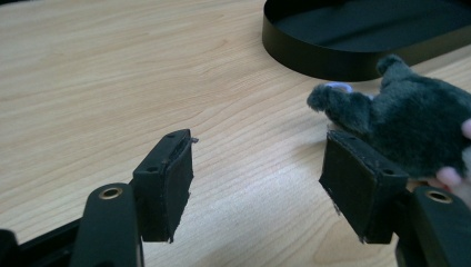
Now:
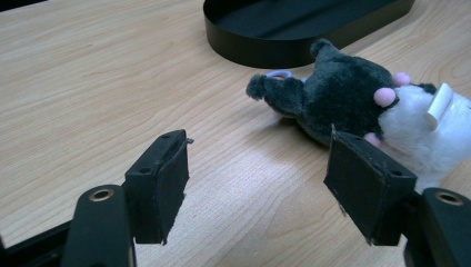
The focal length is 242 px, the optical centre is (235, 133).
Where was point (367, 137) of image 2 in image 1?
[444, 171]
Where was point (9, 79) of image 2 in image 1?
[71, 57]
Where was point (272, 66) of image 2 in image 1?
[330, 77]
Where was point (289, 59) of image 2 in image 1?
[349, 72]
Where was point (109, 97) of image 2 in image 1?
[160, 87]
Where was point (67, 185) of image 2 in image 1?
[112, 168]
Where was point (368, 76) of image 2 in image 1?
[455, 102]
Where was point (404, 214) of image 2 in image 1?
on the gripper
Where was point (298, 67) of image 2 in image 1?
[358, 81]
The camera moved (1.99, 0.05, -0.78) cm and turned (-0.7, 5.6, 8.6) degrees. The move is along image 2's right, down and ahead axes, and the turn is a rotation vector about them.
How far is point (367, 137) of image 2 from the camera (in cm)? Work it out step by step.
Same point in image 1: (444, 171)
Lens distortion: small
With the camera's turn undone = (444, 171) rotated by (0.7, -5.6, -8.6) degrees = (408, 138)
Shift in x = 408 - 367 = 41 px
Pixels from centre = 408 - 235 = 173 px
Depth = (focal length × move right - pixels from centre × move ahead) / shift = (242 × 1.99 - 173 × (-0.78)) / 41 = (481.58 - (-134.94)) / 41 = 616.52 / 41 = 15.0 cm
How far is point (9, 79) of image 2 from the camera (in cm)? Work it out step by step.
Same point in image 1: (71, 57)
Lens distortion: small
With the camera's turn undone = (71, 57) rotated by (0.7, -5.6, -8.6) degrees = (22, 77)
Shift in x = 22 - 9 = 13 px
Pixels from centre = 22 - 235 = -213 px
Depth = (focal length × move right - pixels from centre × move ahead) / shift = (242 × 1.99 - (-213) × (-0.78)) / 13 = (481.58 - 166.14) / 13 = 315.44 / 13 = 24.3 cm
